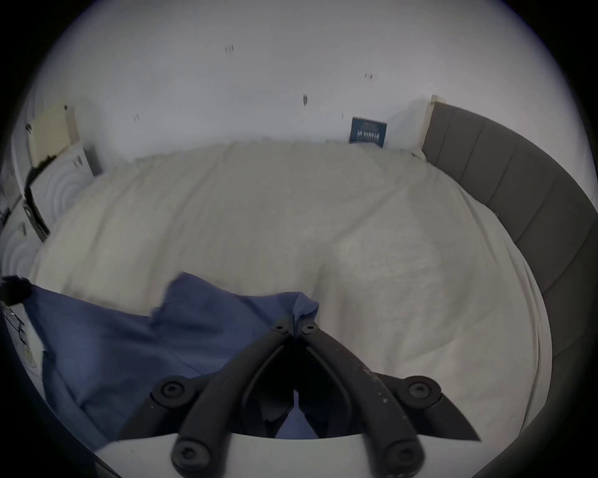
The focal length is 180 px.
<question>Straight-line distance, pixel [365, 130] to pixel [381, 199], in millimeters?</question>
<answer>590 mm</answer>
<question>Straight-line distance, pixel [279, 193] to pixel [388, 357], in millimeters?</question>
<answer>332 mm</answer>
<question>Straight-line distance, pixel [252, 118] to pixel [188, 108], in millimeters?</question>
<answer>348 mm</answer>
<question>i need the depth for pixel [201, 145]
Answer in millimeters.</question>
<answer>748 mm</answer>
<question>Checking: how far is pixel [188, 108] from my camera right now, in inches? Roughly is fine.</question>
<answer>24 in</answer>
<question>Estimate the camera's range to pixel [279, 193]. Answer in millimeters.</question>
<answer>352 mm</answer>
